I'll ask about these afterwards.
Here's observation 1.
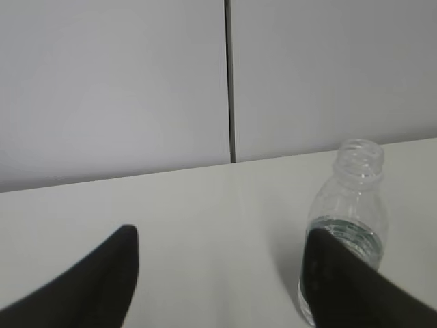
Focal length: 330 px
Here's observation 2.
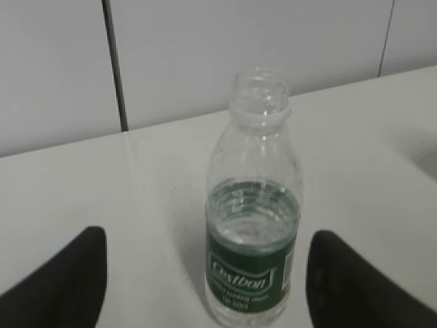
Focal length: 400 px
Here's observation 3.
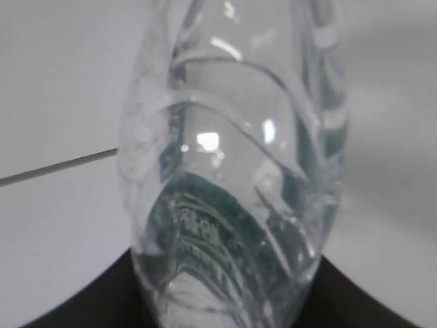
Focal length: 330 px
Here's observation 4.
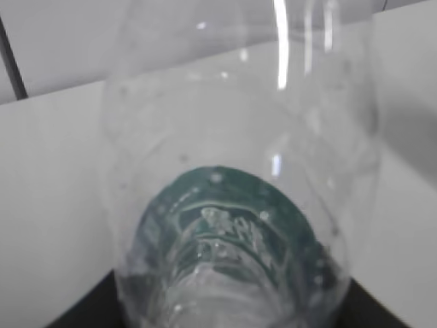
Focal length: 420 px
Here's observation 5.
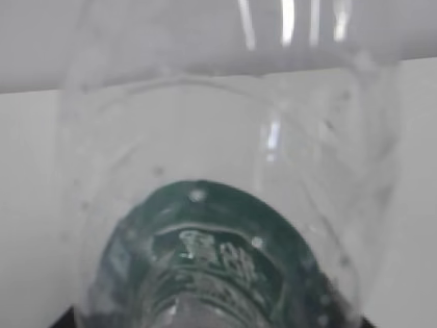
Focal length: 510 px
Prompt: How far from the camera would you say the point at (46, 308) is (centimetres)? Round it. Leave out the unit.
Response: 18

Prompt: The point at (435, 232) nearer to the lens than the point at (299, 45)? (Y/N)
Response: Y.

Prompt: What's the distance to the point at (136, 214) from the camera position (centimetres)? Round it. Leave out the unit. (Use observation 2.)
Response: 37

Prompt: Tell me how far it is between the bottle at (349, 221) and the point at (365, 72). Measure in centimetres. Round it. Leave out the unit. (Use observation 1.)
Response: 35

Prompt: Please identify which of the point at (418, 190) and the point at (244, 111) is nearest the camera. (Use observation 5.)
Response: point at (418, 190)

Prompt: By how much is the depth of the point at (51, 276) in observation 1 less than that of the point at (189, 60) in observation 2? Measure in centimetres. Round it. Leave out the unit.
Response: 13

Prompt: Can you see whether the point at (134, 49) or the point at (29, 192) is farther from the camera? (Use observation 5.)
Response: point at (134, 49)

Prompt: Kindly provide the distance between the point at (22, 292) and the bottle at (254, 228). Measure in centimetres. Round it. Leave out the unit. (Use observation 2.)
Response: 16

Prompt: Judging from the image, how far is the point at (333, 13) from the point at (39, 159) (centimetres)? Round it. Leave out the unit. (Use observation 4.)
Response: 32

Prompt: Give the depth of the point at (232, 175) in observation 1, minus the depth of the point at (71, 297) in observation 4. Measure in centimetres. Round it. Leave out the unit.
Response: 28

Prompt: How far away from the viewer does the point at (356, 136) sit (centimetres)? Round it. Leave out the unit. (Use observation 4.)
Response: 32

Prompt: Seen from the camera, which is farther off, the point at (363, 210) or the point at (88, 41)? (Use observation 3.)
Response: point at (88, 41)

